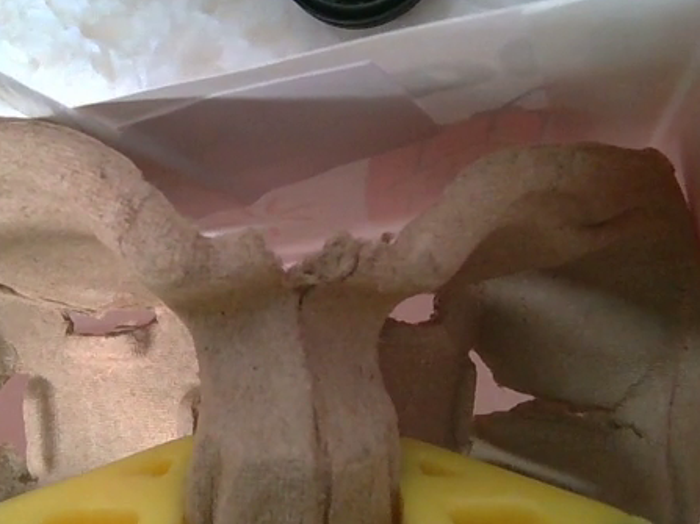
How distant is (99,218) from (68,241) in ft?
0.085

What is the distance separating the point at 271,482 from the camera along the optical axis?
2.59 inches

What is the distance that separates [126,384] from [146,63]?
1.036ft

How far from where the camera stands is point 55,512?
0.222 ft

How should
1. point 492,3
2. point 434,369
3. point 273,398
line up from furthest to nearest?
point 492,3
point 434,369
point 273,398

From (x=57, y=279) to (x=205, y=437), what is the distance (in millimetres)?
49

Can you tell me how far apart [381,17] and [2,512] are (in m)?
0.288

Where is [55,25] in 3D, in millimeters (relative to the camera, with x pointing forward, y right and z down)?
(403, -205, -164)

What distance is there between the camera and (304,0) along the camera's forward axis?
0.303 m

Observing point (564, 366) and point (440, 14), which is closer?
point (564, 366)

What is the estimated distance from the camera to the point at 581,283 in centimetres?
11.5

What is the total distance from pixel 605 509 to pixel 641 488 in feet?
0.177

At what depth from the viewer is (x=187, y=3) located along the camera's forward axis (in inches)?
14.45

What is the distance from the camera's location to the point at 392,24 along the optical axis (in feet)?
1.068

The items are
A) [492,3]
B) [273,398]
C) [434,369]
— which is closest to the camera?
[273,398]

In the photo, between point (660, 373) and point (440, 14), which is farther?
point (440, 14)

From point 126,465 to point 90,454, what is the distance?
48mm

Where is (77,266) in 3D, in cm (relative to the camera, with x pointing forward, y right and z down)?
(9.9, -4.5, 0.1)

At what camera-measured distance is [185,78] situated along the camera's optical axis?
1.209 feet

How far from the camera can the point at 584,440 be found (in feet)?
0.401

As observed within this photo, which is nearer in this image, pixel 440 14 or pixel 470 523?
pixel 470 523

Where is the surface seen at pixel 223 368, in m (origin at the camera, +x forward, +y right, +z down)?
(0.071, -0.015, 0.012)

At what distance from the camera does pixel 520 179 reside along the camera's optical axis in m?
0.077
